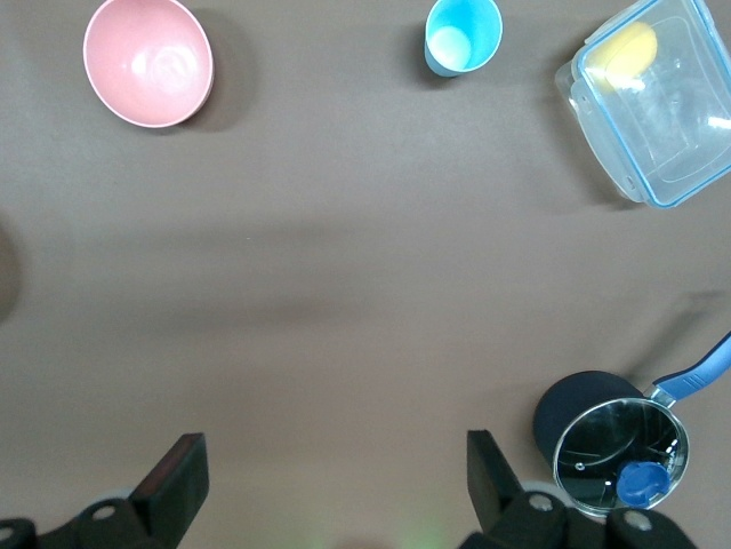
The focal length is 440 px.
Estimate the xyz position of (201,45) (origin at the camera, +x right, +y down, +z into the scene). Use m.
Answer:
(-0.189, -0.262, 0.497)

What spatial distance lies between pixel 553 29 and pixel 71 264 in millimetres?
677

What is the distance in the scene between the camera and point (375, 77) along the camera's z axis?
532 mm

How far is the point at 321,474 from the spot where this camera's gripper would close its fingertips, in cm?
54.7

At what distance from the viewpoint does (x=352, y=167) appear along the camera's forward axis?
0.555 meters

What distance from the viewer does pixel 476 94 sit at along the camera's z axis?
53.7 cm

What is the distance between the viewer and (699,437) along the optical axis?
64.4cm

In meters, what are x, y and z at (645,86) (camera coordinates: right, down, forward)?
(0.314, -0.215, 0.496)

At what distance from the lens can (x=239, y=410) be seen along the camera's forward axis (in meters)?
0.630

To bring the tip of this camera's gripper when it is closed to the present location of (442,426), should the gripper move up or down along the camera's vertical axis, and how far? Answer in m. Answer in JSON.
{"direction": "down", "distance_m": 0.157}

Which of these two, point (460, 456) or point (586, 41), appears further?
point (460, 456)

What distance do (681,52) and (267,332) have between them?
1.951ft

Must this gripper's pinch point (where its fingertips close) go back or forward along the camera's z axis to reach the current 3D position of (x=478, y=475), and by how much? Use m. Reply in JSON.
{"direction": "back", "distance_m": 0.030}

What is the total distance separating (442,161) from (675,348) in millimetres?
421

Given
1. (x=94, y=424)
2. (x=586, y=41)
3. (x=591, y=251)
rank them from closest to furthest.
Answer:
(x=586, y=41) < (x=591, y=251) < (x=94, y=424)

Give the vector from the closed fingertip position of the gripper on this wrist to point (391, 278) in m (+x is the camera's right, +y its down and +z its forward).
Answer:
(0.041, -0.057, 0.423)

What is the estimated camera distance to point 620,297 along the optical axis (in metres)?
0.597

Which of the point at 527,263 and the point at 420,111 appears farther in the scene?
the point at 527,263

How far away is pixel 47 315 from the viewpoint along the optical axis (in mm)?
596

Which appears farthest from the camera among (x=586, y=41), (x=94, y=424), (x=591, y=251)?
(x=94, y=424)

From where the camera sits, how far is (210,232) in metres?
0.572

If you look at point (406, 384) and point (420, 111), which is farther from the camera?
point (406, 384)

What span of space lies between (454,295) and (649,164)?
0.279m

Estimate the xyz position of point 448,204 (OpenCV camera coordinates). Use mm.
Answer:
(102, -92, 566)

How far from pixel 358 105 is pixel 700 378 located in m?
0.532

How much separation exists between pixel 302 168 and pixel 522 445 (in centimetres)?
50.2

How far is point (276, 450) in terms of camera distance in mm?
645
